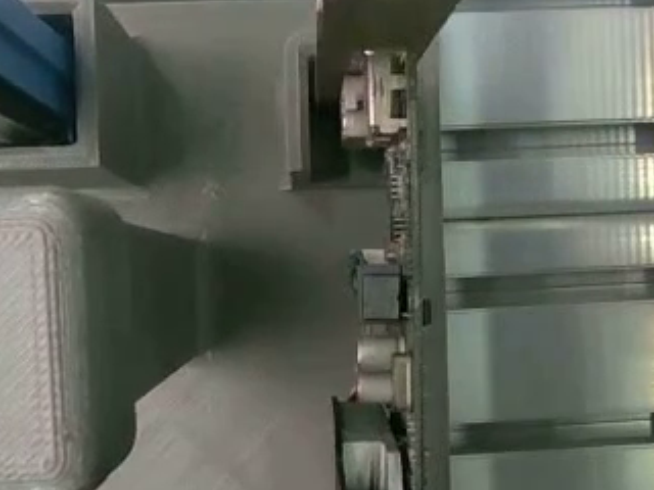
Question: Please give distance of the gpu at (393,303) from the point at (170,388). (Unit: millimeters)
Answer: It's about 90 millimeters.

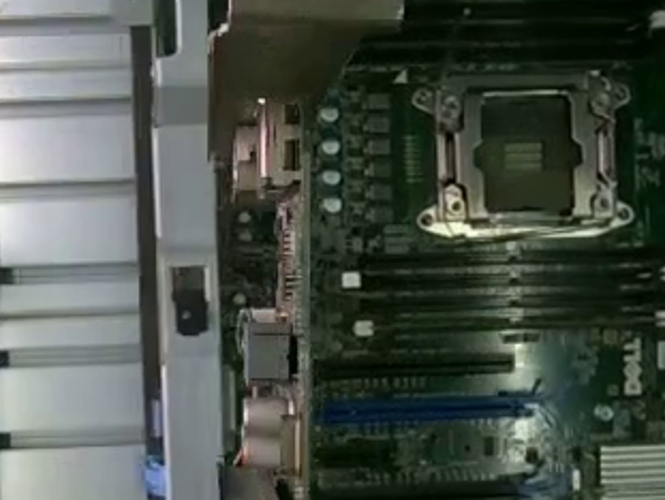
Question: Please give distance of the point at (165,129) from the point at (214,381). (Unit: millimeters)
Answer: It's about 73 millimeters.

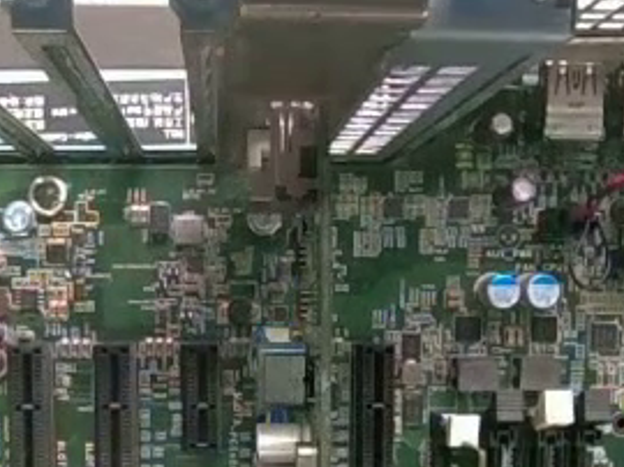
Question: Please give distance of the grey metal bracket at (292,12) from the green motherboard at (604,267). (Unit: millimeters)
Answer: It's about 141 millimeters.

